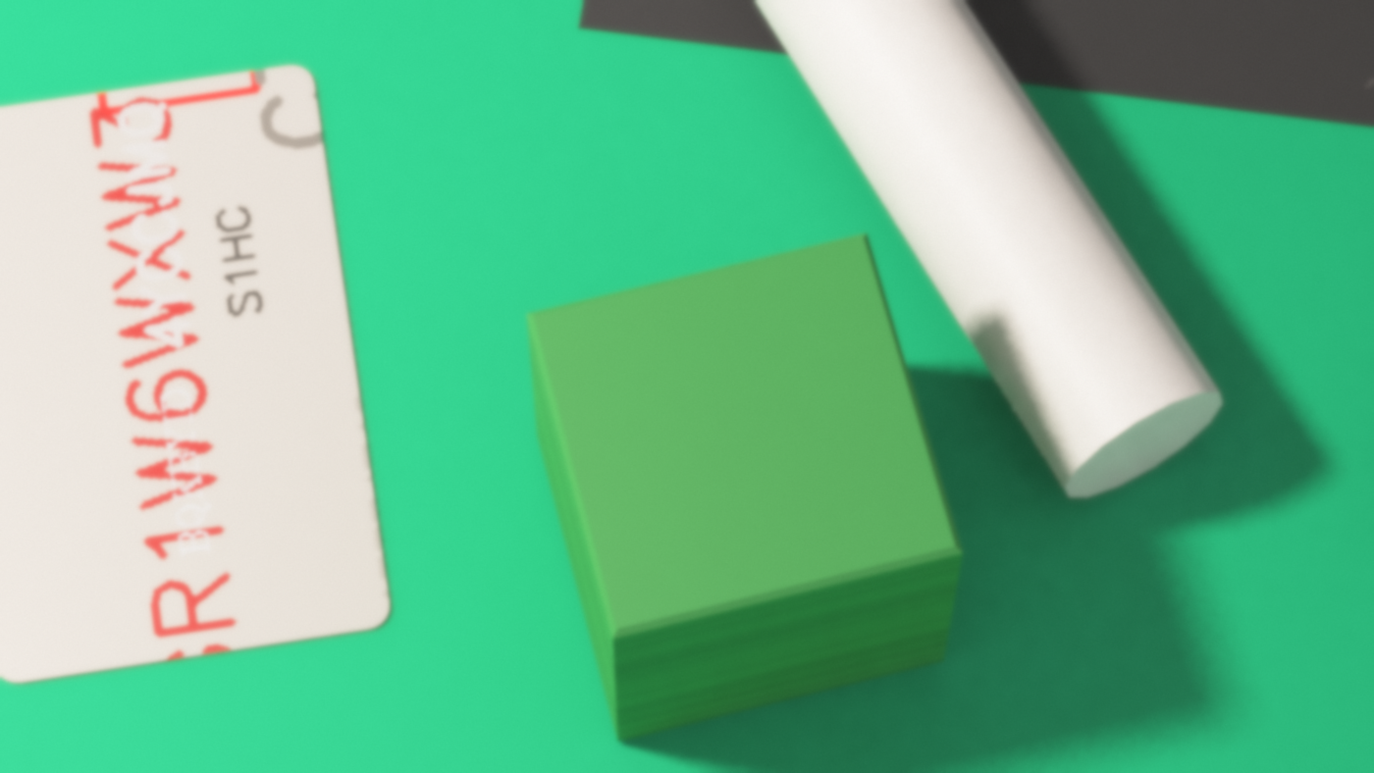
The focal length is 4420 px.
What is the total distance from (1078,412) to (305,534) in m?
0.107

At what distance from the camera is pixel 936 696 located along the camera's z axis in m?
0.599

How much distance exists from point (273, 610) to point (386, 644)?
1.6 cm

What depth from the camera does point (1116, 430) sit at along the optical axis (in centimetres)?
58.8

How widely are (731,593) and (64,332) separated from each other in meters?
0.116

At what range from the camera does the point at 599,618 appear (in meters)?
0.572

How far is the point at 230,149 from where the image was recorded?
2.062 ft

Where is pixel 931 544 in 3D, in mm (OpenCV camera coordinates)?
(31, 20, 559)

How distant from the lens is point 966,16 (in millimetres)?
615

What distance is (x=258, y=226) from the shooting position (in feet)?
2.048

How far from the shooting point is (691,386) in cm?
56.7

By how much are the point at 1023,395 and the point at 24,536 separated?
0.453 feet

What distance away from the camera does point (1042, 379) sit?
0.594 meters

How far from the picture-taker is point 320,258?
2.042ft

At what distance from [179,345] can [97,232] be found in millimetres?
21

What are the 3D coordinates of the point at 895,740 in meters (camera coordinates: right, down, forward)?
(0.028, 0.048, 0.597)

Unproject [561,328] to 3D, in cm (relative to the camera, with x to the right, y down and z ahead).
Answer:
(-1.6, -0.8, 57.0)

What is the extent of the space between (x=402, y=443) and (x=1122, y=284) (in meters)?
0.102
